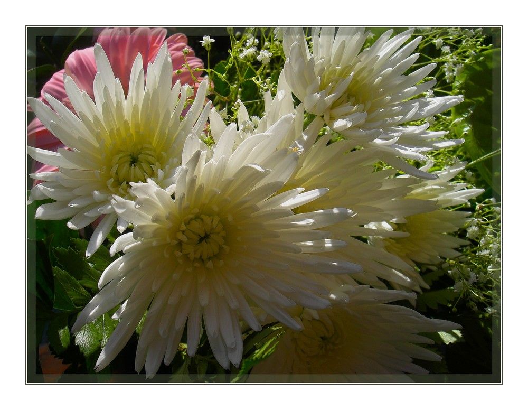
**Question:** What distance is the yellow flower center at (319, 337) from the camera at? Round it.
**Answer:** 31 cm

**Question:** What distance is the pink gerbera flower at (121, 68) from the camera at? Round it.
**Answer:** 32 cm

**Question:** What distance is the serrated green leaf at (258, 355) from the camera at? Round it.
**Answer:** 29 cm

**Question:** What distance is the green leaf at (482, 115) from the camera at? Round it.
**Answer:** 34 cm

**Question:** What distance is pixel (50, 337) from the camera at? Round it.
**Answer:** 31 cm

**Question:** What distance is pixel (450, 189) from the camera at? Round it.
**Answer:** 33 cm

